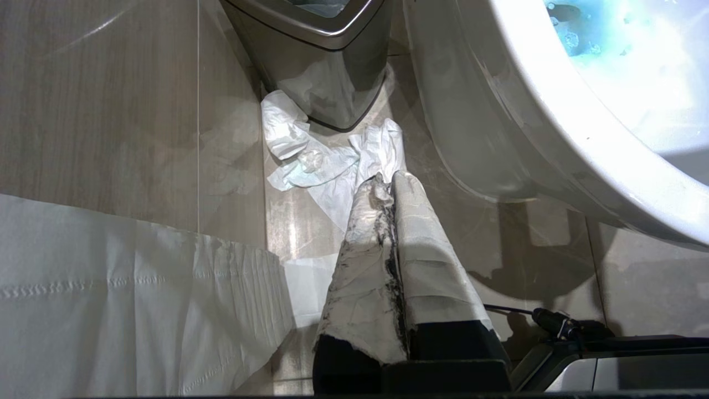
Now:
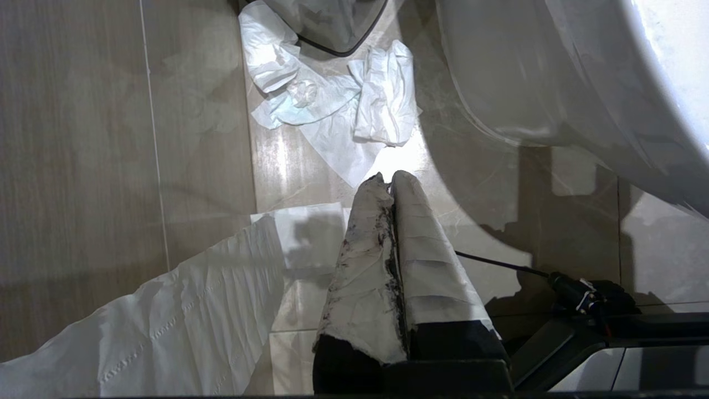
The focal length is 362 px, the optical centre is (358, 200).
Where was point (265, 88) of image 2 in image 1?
[280, 156]
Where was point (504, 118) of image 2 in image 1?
[480, 177]
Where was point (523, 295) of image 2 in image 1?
[515, 339]
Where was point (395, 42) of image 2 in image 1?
[387, 120]
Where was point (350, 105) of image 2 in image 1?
[351, 169]
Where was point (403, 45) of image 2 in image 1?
[394, 122]
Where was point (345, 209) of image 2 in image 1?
hidden
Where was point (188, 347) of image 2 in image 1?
[232, 300]
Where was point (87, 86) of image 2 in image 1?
[162, 135]
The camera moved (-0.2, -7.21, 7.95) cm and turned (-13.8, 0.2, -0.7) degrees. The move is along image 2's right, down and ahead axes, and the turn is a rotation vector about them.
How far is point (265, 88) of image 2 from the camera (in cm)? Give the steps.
In image 1: (280, 156)
Lens distortion: small
Without the rotation = (280, 156) rotated by (13.8, -0.2, 0.7) degrees = (275, 62)
Disparity in y = 62 − 88 = -26 px
Pixels from centre = 62 − 200 = -138 px
Depth = (focal length × move down − pixels from centre × move ahead) ÷ disparity = (362 × (-7.21) − (-138) × 7.95) ÷ (-26) = (-2610.02 − (-1097.1)) ÷ (-26) = -1512.92 ÷ (-26) = 58.2 cm
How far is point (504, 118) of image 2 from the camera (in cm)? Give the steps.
In image 1: (480, 177)
Lens distortion: small
Without the rotation = (480, 177) rotated by (13.8, -0.2, 0.7) degrees = (485, 88)
Disparity in y = 88 − 118 = -30 px
Pixels from centre = 88 − 200 = -112 px
Depth = (focal length × move down − pixels from centre × move ahead) ÷ disparity = (362 × (-7.21) − (-112) × 7.95) ÷ (-30) = (-2610.02 − (-890.4)) ÷ (-30) = -1719.62 ÷ (-30) = 57.3 cm
